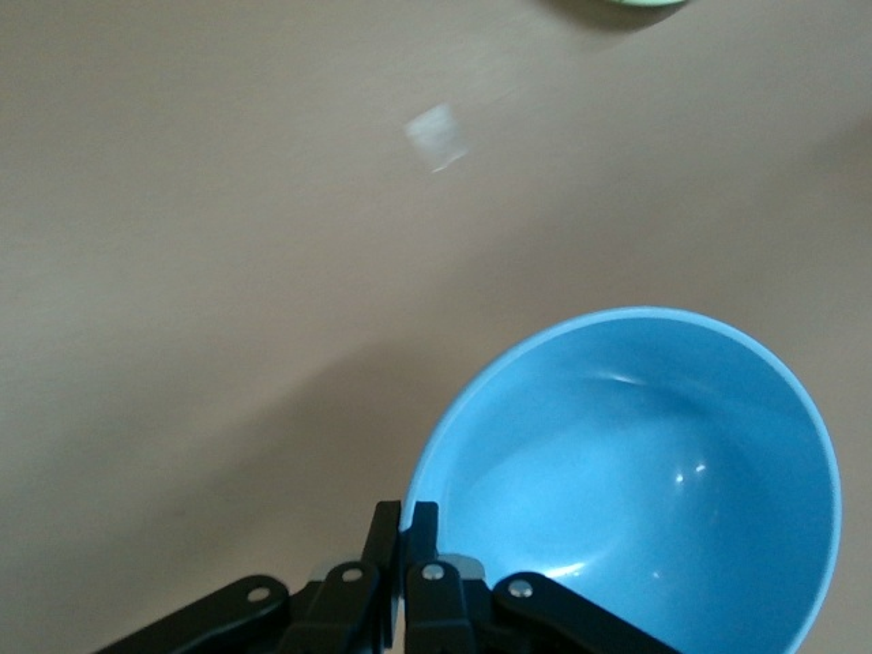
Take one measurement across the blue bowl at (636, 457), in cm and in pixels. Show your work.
Real size ≈ 11.5 cm
Opposite edges: (455, 401), (838, 535)
Apparent size = √((838 − 455)² + (535 − 401)²) = 406 px
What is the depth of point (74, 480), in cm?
26.9
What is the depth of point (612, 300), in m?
0.34
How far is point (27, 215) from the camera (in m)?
0.24
